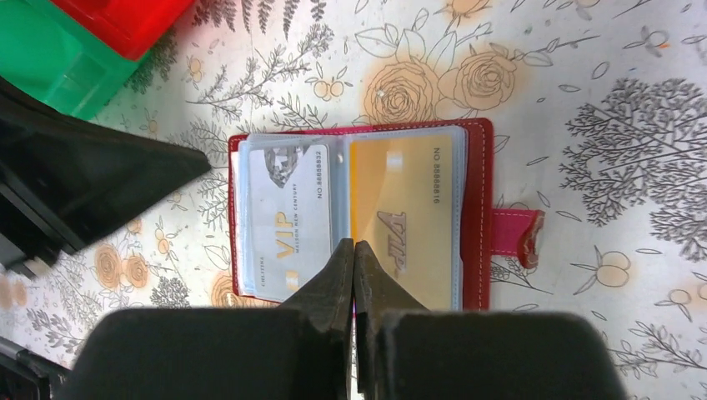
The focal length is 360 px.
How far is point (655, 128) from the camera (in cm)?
13.7
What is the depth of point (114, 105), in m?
0.290
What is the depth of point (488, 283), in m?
0.167
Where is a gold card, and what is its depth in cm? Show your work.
Position in the image: (401, 166)
Endpoints: (351, 222), (452, 222)
Size in the image = 452 - 351 = 101 px
Physical size ~ 5.1 cm
Depth = focal length * physical size / size in the image = 360 * 5.1 / 101 = 18.2 cm
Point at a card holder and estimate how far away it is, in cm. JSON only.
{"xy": [474, 128], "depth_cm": 16.2}
